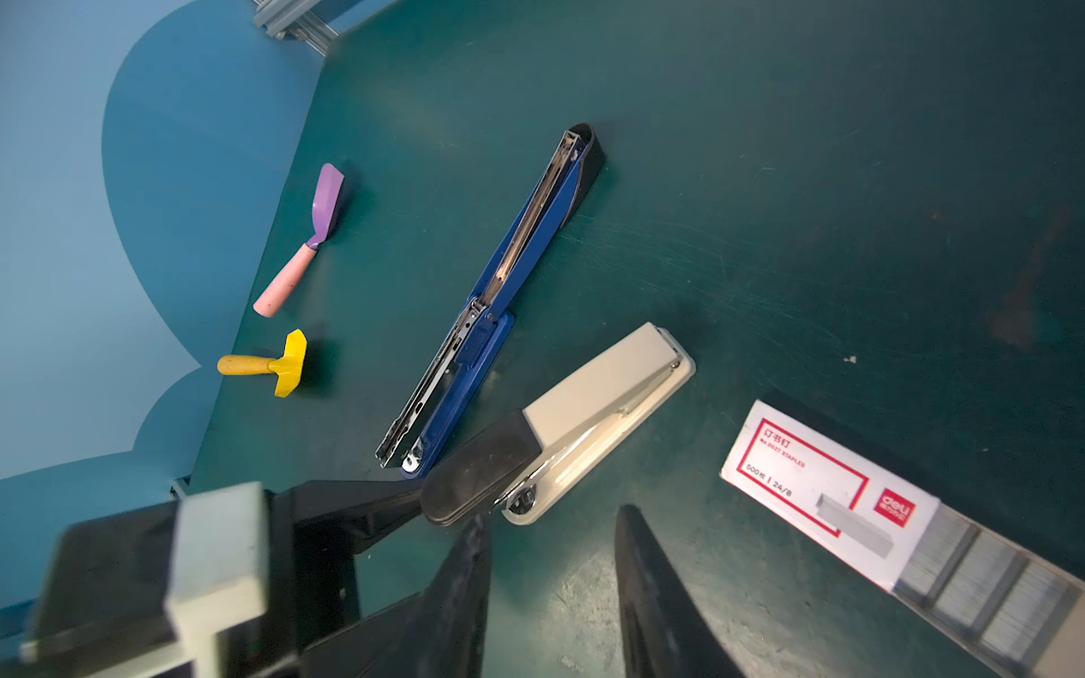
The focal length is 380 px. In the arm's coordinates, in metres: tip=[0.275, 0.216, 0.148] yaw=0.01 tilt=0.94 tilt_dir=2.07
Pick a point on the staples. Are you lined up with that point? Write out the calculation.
Staples: at (823, 487)
Going straight down, the gripper lands at: (680, 483)
Gap right in the picture ~ 0.063 m
Gap up in the picture ~ 0.001 m
Picture right, in the arm's axes = (cos(yaw), sin(yaw)) = (cos(0.01), sin(0.01)) = (1.000, 0.010)
Picture up, in the arm's axes = (-sin(yaw), cos(yaw)) = (-0.010, 1.000)
Move = gap right * picture right + gap up * picture up = 0.063 * (1.000, 0.010) + 0.001 * (-0.010, 1.000) = (0.063, 0.002) m
New position = tip + move = (0.275, 0.216) + (0.063, 0.002) = (0.338, 0.218) m
Distance to move = sqrt(0.063**2 + 0.002**2) = 0.063 m
Lined up (within 0.02 m)? 0.063 >= 0.02, so no
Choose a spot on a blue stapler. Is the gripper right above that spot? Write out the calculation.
Blue stapler: at (516, 264)
Going straight down, the gripper lands at: (680, 483)
Gap right in the picture ~ -0.094 m
Gap up in the picture ~ 0.135 m
Picture right, in the arm's axes = (cos(yaw), sin(yaw)) = (cos(0.01), sin(0.01)) = (1.000, 0.010)
Picture up, in the arm's axes = (-sin(yaw), cos(yaw)) = (-0.010, 1.000)
Move = gap right * picture right + gap up * picture up = -0.094 * (1.000, 0.010) + 0.135 * (-0.010, 1.000) = (-0.095, 0.134) m
New position = tip + move = (0.275, 0.216) + (-0.095, 0.134) = (0.180, 0.350) m
Distance to move = sqrt((-0.095)**2 + 0.134**2) = 0.164 m
Lined up (within 0.02 m)? 0.164 >= 0.02, so no
